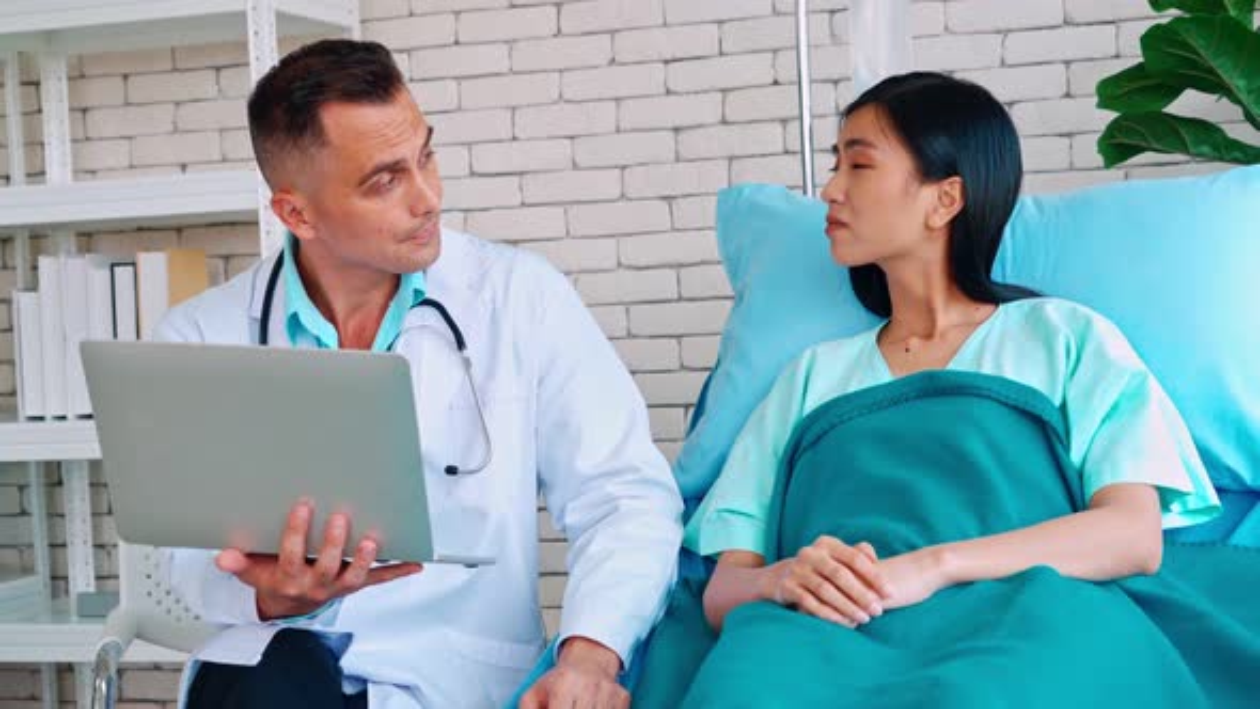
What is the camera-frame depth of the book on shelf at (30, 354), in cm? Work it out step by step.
Edges: (25, 290), (30, 418)
Physical span across the view ~ 26.7 cm
Span in pixels = sqrt((30 - 25)**2 + (418 - 290)**2) = 128 px
Focal length ~ 1560 px
Depth = focal length * physical span / span in pixels = 1560 * 26.7 / 128 = 325.4 cm
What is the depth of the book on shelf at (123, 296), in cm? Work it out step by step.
Edges: (124, 262), (126, 340)
Physical span across the view ~ 16.1 cm
Span in pixels = sqrt((126 - 124)**2 + (340 - 262)**2) = 78 px
Depth = focal length * physical span / span in pixels = 1560 * 16.1 / 78 = 322.0 cm
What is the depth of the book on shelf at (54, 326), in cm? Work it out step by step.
Edges: (49, 256), (57, 418)
Physical span across the view ~ 33.6 cm
Span in pixels = sqrt((57 - 49)**2 + (418 - 256)**2) = 162 px
Depth = focal length * physical span / span in pixels = 1560 * 33.6 / 162 = 323.6 cm
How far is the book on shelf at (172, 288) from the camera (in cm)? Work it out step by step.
Edges: (147, 251), (147, 339)
Physical span across the view ~ 17.9 cm
Span in pixels = 339 - 251 = 88 px
Depth = focal length * physical span / span in pixels = 1560 * 17.9 / 88 = 317.3 cm
